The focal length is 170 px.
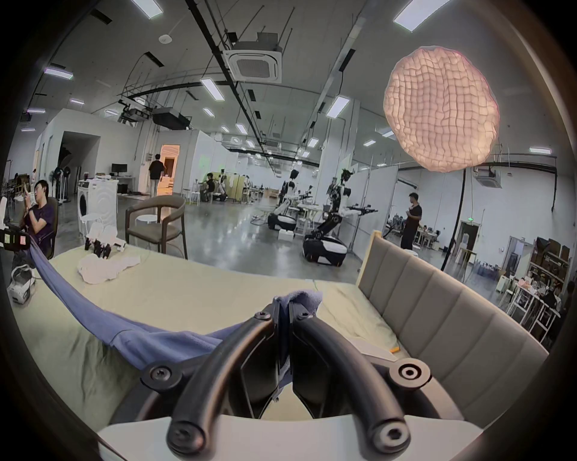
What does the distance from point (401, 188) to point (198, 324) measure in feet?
29.940

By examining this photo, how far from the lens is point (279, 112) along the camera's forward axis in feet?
20.338

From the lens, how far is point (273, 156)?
23.269ft

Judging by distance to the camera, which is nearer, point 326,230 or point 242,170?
point 326,230

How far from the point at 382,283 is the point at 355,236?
9.006ft

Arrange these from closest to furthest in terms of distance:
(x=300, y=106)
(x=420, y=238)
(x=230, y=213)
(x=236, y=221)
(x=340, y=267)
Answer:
(x=340, y=267) → (x=236, y=221) → (x=230, y=213) → (x=300, y=106) → (x=420, y=238)

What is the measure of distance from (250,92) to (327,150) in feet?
13.092

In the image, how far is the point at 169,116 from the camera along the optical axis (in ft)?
14.356

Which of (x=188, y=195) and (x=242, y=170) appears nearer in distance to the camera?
(x=188, y=195)

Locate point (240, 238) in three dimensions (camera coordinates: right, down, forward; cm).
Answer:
(-91.6, 14.8, 313.9)

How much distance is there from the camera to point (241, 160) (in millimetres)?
7070

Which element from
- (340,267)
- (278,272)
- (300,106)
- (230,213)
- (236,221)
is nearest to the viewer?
(278,272)

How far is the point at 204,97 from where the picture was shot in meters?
4.902

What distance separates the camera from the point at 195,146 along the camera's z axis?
5.660 meters

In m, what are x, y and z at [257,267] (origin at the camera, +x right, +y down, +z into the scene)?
(-0.399, 0.475, 2.157)

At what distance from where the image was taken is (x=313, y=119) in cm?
588.8

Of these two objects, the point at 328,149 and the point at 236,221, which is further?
the point at 328,149

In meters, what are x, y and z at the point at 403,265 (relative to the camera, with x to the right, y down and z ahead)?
(0.534, 0.160, 0.670)

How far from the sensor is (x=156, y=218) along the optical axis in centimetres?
165.6

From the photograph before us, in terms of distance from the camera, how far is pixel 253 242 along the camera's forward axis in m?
3.114

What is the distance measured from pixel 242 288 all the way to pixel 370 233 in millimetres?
2594

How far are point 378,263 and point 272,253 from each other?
202.8cm

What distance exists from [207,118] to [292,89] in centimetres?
386.1
